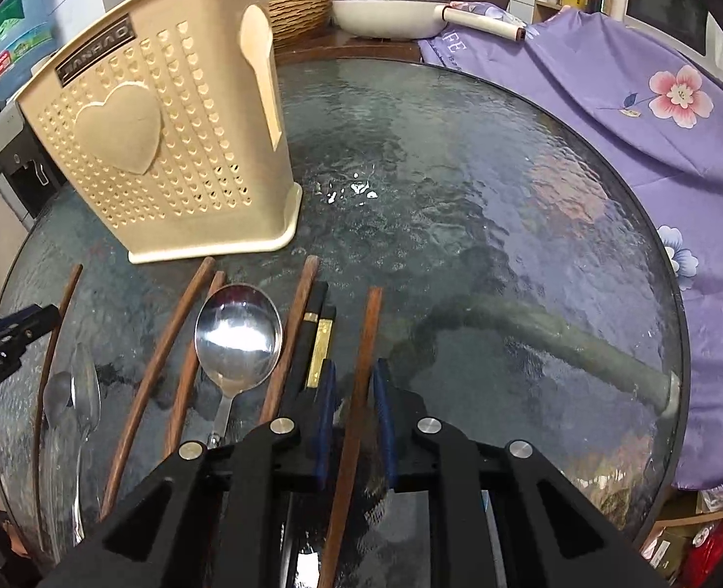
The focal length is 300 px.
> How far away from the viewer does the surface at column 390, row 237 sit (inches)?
7.0
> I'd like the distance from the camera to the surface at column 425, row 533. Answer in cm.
9.4
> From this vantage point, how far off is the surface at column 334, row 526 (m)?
0.094
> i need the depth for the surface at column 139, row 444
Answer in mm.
112
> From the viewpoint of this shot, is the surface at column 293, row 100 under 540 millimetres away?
yes
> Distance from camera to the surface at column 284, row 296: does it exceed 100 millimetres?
yes
